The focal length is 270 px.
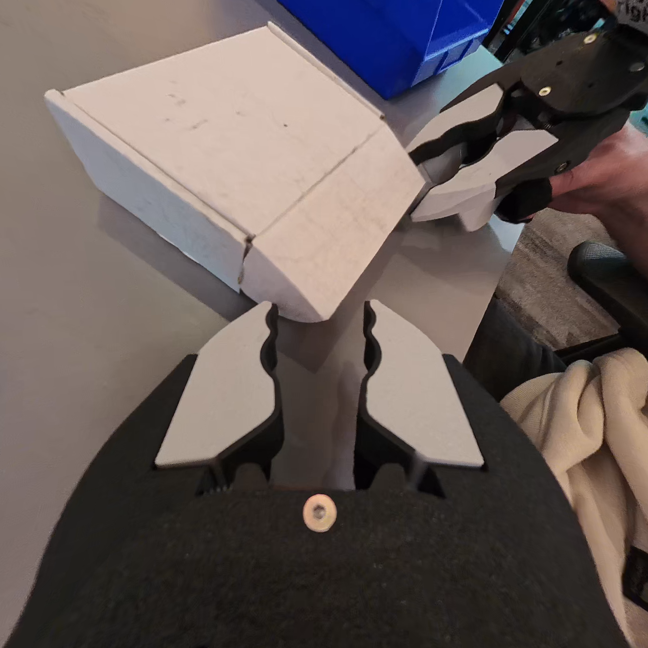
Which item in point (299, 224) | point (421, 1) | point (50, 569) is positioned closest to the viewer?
point (50, 569)

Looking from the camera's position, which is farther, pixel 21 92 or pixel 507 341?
pixel 507 341

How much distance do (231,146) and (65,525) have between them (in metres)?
0.15

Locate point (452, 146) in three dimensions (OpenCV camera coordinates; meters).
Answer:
(0.103, -0.142, 0.217)

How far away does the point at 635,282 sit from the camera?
0.991 ft

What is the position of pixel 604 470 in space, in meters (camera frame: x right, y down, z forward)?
(0.234, 0.123, 0.227)

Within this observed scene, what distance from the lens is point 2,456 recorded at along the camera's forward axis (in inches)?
4.40

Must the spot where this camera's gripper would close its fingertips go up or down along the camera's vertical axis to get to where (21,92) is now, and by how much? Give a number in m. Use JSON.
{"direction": "up", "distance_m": 0.134}

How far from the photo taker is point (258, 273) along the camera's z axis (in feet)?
0.45

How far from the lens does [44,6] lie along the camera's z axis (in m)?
0.20

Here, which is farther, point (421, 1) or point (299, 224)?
point (421, 1)

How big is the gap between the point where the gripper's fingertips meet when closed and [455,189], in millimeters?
133

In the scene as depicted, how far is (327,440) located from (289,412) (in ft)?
0.09

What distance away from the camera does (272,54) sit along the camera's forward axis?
0.17 meters

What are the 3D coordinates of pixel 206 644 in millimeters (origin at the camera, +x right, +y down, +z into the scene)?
(-16, 43, 36)

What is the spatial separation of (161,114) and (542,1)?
9.176ft

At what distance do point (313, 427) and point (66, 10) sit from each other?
1.148ft

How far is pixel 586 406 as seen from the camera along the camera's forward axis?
0.25 meters

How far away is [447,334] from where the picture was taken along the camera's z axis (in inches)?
8.43

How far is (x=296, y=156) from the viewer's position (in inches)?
5.87

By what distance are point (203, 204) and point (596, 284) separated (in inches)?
15.40

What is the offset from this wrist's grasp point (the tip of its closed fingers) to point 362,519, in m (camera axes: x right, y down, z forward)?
(0.008, 0.044, -0.095)

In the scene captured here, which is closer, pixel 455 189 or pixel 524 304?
pixel 455 189

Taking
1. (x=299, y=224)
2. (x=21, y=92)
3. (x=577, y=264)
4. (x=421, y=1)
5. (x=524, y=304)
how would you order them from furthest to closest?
(x=524, y=304) > (x=577, y=264) > (x=421, y=1) > (x=21, y=92) > (x=299, y=224)

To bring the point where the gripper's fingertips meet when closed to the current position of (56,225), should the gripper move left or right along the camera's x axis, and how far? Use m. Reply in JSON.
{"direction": "left", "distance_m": 0.146}

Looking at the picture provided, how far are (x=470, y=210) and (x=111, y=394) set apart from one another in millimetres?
257

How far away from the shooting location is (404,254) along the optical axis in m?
0.23
